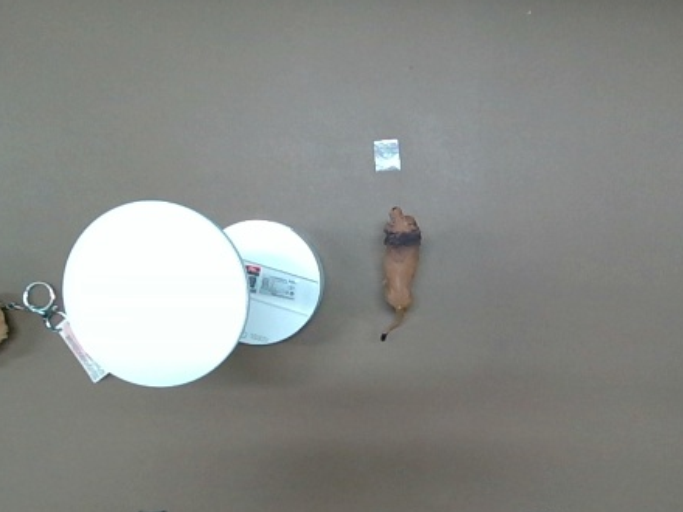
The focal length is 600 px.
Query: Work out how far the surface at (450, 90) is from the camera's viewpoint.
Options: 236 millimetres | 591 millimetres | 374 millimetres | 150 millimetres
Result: 591 millimetres
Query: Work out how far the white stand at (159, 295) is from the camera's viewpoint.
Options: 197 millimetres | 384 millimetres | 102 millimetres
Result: 384 millimetres
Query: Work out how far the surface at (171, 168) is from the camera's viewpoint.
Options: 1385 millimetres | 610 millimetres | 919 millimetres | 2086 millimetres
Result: 610 millimetres
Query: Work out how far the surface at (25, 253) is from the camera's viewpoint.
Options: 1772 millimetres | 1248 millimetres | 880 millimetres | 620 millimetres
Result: 620 millimetres
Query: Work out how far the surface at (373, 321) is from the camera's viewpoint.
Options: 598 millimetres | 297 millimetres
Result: 598 millimetres
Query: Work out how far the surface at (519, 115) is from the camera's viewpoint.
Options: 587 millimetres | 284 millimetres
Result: 587 millimetres
